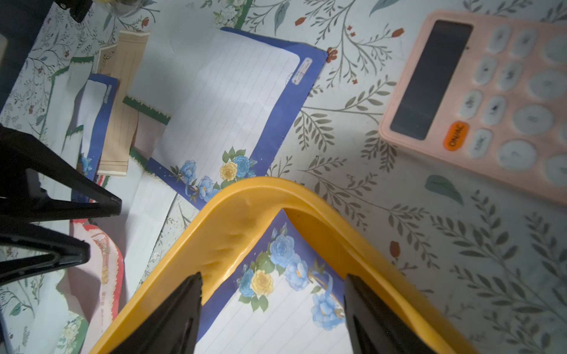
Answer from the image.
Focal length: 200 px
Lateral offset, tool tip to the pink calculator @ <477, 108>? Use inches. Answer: Right by 4.5 inches
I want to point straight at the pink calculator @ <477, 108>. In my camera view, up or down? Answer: Up
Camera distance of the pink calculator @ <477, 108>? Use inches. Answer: About 4.5 inches
